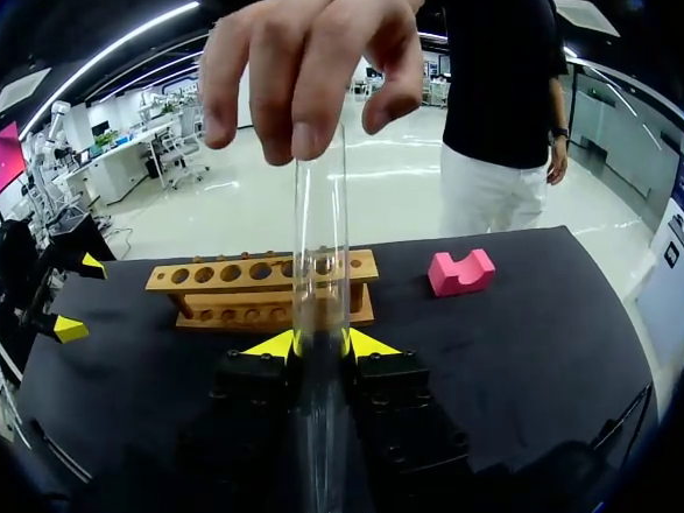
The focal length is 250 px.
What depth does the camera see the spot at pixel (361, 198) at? 207.0 centimetres
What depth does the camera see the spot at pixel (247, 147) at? 325.6 centimetres
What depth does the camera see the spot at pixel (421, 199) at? 205.1 centimetres
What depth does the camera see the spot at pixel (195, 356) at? 22.7 centimetres
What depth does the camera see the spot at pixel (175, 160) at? 219.6 centimetres
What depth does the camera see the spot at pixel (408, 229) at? 176.7 centimetres
